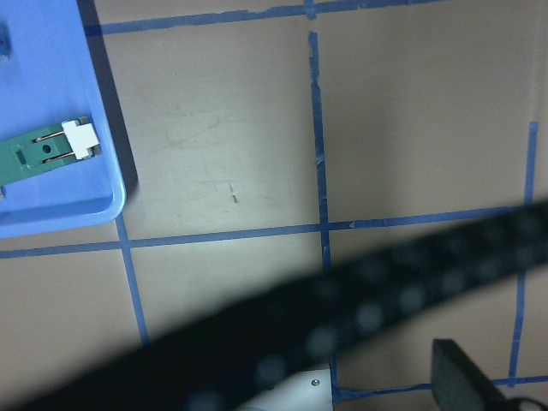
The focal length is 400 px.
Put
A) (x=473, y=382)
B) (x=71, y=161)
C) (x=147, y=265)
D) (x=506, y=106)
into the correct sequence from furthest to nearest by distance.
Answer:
1. (x=147, y=265)
2. (x=506, y=106)
3. (x=71, y=161)
4. (x=473, y=382)

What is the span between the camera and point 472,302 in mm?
503

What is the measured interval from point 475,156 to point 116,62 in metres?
0.407

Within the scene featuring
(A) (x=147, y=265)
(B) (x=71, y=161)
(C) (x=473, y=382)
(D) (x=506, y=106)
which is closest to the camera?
(C) (x=473, y=382)

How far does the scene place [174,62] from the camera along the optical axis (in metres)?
0.421

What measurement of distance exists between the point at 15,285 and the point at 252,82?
38.3cm

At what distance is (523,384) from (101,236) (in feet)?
1.924

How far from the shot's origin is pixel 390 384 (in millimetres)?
537

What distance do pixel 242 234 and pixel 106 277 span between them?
0.587 feet

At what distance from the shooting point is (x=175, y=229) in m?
0.473

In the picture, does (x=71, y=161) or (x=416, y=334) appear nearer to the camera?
(x=71, y=161)

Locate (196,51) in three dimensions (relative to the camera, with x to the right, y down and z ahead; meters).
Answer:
(-0.084, -0.163, 0.417)

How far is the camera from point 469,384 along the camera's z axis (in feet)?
0.355

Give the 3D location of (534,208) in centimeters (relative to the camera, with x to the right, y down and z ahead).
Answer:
(30.5, 0.2, 46.8)

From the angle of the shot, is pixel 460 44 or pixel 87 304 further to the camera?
pixel 87 304

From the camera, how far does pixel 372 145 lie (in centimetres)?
44.6

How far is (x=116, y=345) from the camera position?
0.519m

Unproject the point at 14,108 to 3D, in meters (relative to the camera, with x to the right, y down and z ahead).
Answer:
(-0.286, -0.108, 0.431)

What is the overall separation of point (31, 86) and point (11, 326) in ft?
1.003

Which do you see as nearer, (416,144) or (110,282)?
(416,144)

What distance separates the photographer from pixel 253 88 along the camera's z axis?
16.87 inches

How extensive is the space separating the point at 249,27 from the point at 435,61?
0.199 m

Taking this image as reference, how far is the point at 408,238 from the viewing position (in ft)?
1.568
